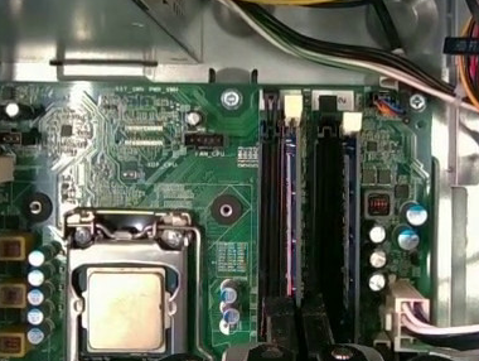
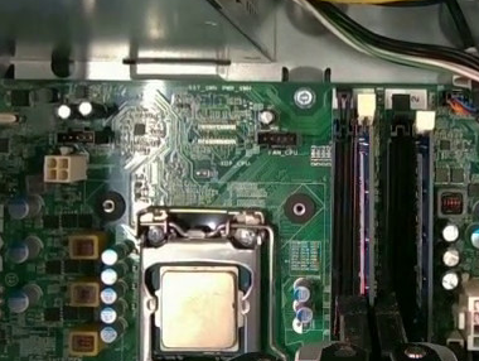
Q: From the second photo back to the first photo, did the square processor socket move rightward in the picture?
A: No.
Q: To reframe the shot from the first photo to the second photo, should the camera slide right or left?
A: Left.
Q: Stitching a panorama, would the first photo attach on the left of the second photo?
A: No.
